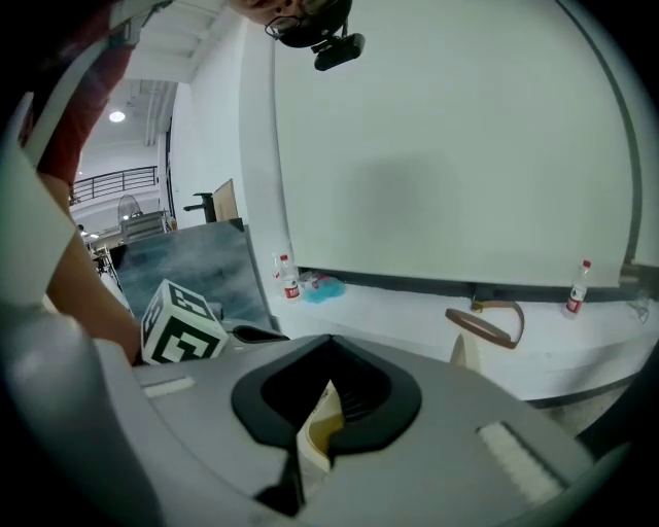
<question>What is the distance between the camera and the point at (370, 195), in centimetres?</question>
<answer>54.0 centimetres.</answer>
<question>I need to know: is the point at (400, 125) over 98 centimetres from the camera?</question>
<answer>No.</answer>
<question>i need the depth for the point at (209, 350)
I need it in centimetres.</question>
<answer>11.4 centimetres.</answer>
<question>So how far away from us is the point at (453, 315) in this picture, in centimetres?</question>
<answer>42.5 centimetres.</answer>
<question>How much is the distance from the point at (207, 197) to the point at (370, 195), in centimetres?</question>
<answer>76.3 centimetres.</answer>
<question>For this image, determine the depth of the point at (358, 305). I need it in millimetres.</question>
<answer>622 millimetres.</answer>
